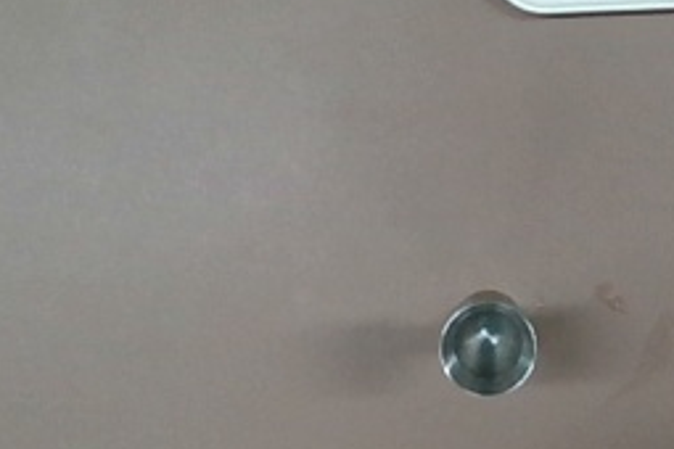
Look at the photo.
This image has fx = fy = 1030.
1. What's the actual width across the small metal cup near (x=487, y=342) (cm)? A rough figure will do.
6 centimeters, roughly.
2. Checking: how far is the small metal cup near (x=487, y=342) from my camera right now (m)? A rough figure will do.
It's 0.59 meters away.
